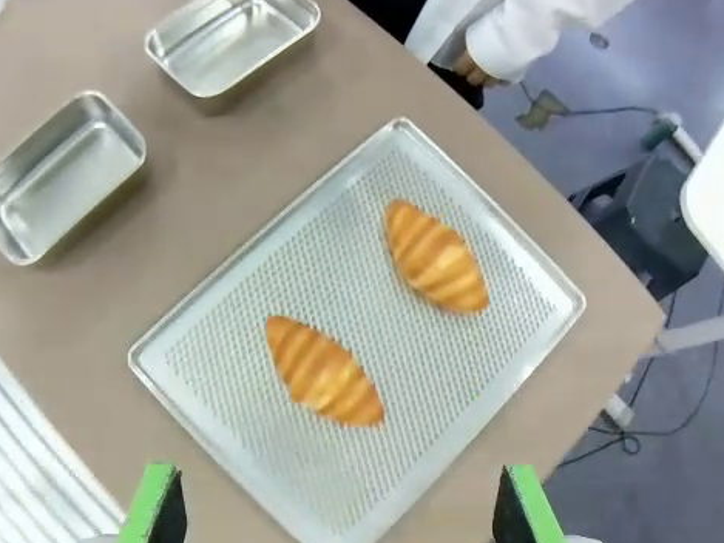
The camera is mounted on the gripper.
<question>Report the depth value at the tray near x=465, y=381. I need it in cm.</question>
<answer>57.2 cm from the camera.</answer>
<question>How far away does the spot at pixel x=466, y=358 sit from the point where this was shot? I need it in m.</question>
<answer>Maybe 0.579 m.</answer>
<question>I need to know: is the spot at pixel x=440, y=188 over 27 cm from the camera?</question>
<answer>Yes.</answer>
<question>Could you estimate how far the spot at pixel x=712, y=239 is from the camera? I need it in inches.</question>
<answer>The camera is 26.6 in from the spot at pixel x=712, y=239.</answer>
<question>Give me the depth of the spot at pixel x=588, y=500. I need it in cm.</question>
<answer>It's 143.1 cm away.</answer>
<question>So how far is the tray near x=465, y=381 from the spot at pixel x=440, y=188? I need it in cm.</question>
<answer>Just about 21.5 cm.</answer>
